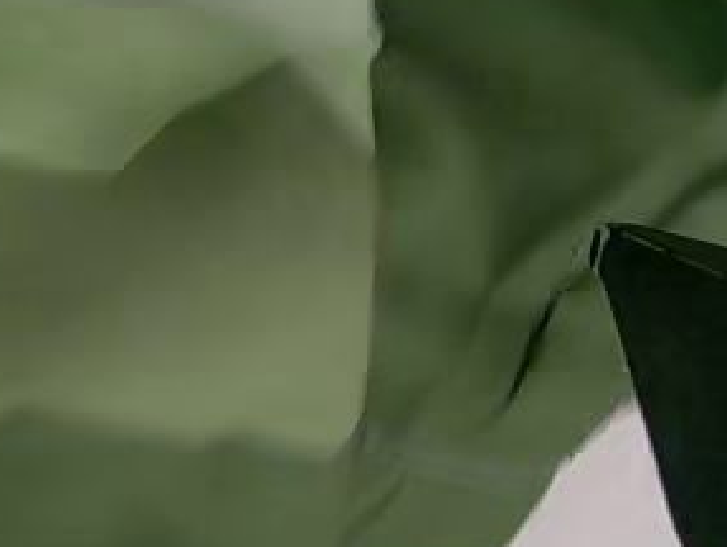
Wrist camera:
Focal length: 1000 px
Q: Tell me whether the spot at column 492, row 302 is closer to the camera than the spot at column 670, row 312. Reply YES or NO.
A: NO
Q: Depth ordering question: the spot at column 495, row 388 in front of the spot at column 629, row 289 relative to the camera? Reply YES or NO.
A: NO
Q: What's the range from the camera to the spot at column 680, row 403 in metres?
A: ~0.095 m
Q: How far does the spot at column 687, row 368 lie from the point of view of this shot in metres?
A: ~0.094 m
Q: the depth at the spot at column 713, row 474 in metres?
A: ~0.089 m
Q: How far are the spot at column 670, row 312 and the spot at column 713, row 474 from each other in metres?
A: ~0.015 m
